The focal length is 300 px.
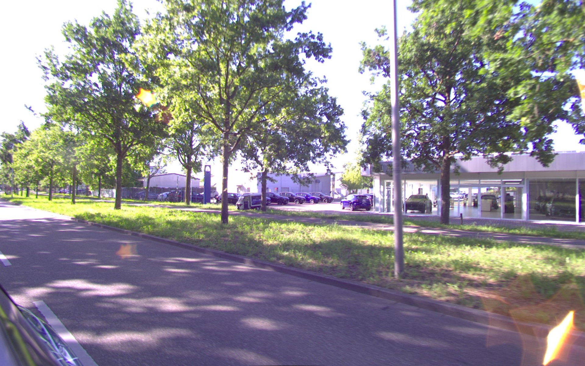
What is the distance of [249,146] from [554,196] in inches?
1636

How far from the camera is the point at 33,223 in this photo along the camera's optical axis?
1443 centimetres

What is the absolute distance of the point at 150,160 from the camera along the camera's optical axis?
84.8ft

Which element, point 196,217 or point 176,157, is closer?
point 196,217

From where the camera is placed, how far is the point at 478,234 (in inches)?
379

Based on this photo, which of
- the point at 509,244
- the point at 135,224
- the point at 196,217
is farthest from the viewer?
the point at 196,217

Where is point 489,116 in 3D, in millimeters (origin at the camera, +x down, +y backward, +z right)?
(-2506, -11970, 7918)

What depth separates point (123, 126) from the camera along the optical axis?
55.2ft

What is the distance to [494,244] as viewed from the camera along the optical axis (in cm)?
778

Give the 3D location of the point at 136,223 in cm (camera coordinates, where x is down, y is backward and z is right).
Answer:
(166, -1263, -627)

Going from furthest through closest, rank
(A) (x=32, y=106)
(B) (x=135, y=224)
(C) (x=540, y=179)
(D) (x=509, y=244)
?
(C) (x=540, y=179)
(A) (x=32, y=106)
(B) (x=135, y=224)
(D) (x=509, y=244)

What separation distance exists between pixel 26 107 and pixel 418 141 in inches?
892

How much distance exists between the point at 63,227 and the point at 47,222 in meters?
3.71

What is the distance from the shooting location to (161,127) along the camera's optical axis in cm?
2133

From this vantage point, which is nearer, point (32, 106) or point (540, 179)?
point (32, 106)

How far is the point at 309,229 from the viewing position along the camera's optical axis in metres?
10.8

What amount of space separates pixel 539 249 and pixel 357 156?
196 ft

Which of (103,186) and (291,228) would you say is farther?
(103,186)

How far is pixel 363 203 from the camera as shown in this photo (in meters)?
30.3

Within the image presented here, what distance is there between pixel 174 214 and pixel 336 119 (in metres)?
10.9

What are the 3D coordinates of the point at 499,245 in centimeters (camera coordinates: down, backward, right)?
(155, -767, 533)

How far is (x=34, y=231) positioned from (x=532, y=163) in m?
27.7

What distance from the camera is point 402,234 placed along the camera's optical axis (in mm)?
9355
